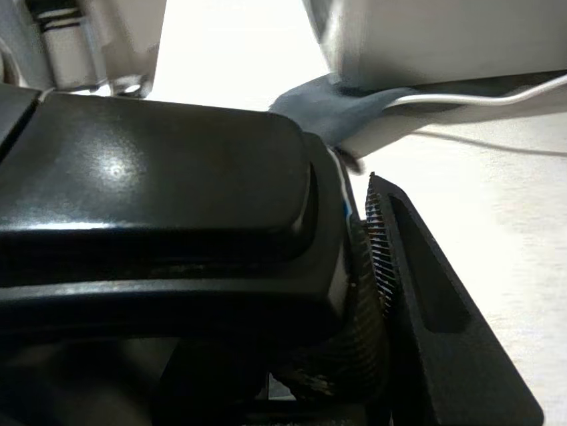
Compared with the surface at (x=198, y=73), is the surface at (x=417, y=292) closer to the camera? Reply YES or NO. YES.
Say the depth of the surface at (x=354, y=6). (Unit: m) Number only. 0.42
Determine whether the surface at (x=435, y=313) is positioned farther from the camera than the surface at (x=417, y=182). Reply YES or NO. NO.
